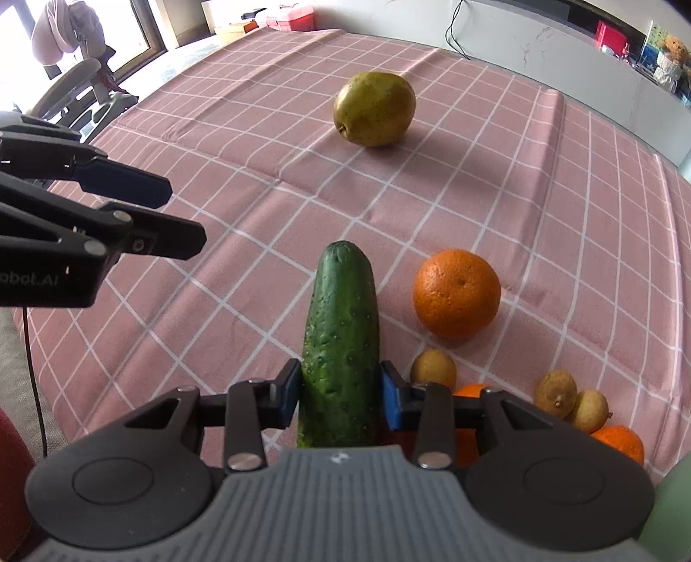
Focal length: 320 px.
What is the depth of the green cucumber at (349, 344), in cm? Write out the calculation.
Real span ≈ 3.2 cm
Edge pixels: (303, 342), (380, 347)
Span in pixels = √((380 − 303)² + (347 − 342)²) = 77 px
Depth = focal length × real span ÷ span in pixels = 320 × 3.2 ÷ 77 = 13.3 cm
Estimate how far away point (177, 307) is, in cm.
19.5
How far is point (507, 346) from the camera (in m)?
0.164
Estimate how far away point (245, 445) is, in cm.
6.1
